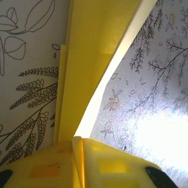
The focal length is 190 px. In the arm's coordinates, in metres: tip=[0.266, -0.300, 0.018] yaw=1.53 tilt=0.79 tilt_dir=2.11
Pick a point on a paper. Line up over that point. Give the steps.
Paper: at (97, 37)
Spot straight below the gripper: (73, 145)
Offset right in the picture ≈ 0.005 m
Offset up in the picture ≈ 0.054 m
Picture right, in the arm's axes = (cos(yaw), sin(yaw)) = (cos(1.53), sin(1.53)) = (0.041, 0.999)
Picture up, in the arm's axes = (-sin(yaw), cos(yaw)) = (-0.999, 0.041)
Move = offset right * picture right + offset up * picture up = 0.005 * (0.041, 0.999) + 0.054 * (-0.999, 0.041) = (-0.054, 0.007) m
Goal = tip + move = (0.266, -0.300) + (-0.054, 0.007) = (0.212, -0.293) m
Length of the move = sqrt((-0.054)^2 + 0.007^2) = 0.054 m
Lined up to begin with (within 0.02 m)? 0.054 >= 0.02, so no
